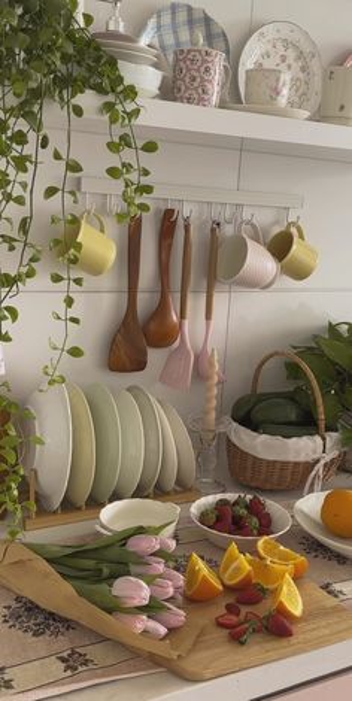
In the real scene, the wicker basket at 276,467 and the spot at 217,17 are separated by 0.83 m, point to point.
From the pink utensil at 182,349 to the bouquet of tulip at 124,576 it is 0.59 m.
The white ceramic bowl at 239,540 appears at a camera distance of 2.02 m.
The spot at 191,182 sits 2.27 m from the camera.
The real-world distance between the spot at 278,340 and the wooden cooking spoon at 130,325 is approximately 0.37 m.
